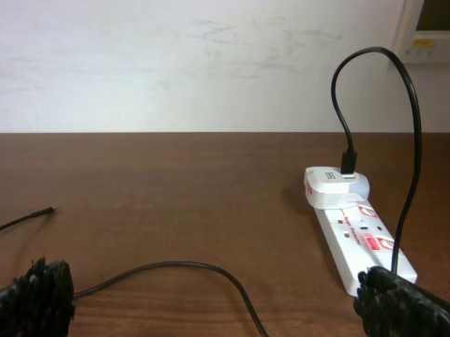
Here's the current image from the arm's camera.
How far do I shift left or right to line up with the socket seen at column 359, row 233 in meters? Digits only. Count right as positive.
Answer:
0.147
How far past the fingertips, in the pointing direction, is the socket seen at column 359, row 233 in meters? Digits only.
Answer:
0.195
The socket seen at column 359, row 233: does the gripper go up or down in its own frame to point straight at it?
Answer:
down
